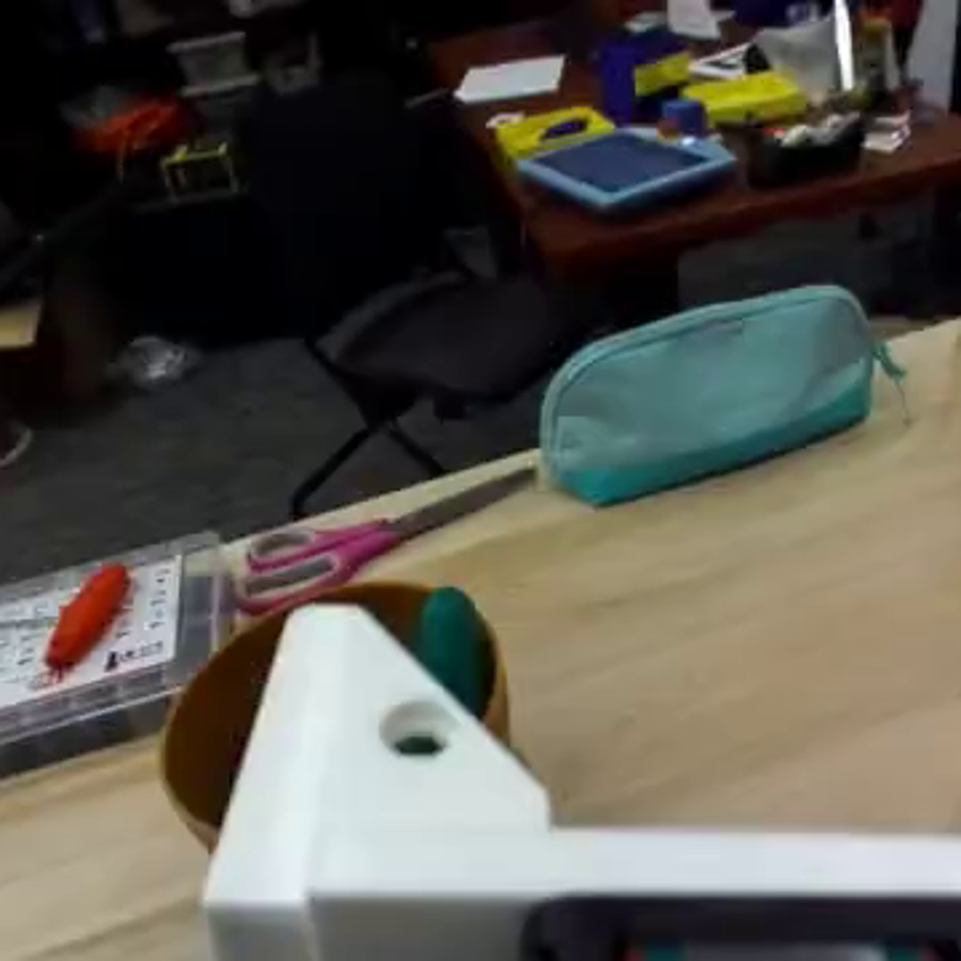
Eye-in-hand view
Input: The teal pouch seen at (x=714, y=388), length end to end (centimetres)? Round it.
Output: ~24cm.
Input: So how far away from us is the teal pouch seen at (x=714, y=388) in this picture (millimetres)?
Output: ~622mm.
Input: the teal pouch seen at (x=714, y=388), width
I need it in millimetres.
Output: ~106mm.
